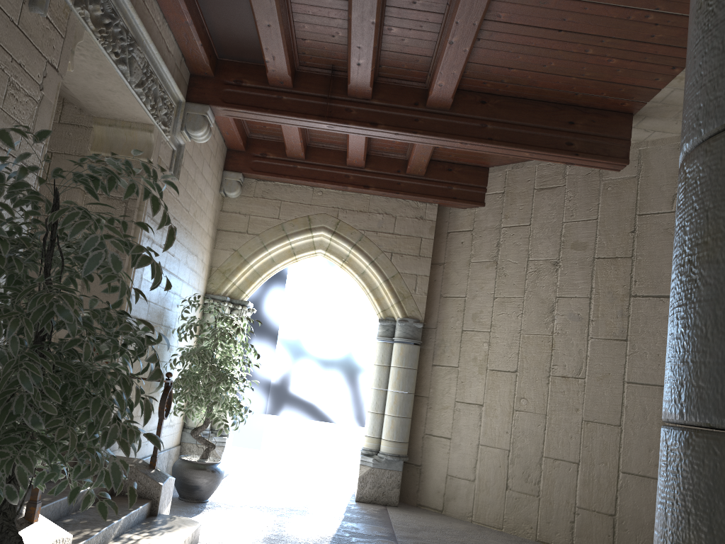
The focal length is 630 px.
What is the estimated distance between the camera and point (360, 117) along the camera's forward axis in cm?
464

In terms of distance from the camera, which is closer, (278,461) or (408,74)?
(408,74)

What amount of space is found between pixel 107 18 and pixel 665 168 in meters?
4.14

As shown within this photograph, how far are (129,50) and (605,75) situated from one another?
3.03m

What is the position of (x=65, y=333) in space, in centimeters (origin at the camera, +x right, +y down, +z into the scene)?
(-187, 20, 394)

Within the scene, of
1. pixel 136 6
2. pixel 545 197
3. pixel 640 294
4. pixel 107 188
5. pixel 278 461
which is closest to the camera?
pixel 107 188

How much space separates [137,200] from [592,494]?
3.99m

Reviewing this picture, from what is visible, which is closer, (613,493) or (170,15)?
(170,15)

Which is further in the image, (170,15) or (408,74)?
(408,74)

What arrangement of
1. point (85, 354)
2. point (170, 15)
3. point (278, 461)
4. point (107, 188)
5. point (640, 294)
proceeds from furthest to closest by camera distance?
point (278, 461), point (640, 294), point (170, 15), point (107, 188), point (85, 354)

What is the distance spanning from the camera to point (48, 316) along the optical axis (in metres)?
1.53

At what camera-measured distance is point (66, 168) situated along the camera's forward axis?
13.1 feet

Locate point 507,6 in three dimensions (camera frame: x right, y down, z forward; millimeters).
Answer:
(844, -1709, 3640)

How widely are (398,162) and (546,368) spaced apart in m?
2.42

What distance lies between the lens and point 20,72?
8.14ft

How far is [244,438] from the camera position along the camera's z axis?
1185 centimetres

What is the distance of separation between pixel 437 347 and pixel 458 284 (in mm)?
653

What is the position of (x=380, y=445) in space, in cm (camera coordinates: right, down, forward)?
(17, 139, 605)

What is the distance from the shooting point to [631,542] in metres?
4.64

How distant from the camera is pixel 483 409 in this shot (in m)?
5.70

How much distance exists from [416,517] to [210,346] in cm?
232

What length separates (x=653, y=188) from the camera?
503 cm

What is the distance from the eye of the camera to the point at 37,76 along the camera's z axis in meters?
2.61
